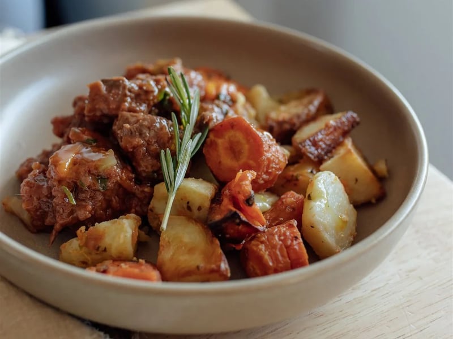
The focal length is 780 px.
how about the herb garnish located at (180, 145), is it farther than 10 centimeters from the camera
Yes

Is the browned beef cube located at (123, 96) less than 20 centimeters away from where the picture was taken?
No

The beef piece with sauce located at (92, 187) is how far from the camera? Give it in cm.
I'd estimate 35.3 centimeters.

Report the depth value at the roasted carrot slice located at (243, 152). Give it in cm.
36.1 centimeters, roughly.

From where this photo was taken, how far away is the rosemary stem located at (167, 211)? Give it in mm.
334 millimeters or so.

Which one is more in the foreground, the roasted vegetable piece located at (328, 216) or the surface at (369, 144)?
The roasted vegetable piece located at (328, 216) is nearer.

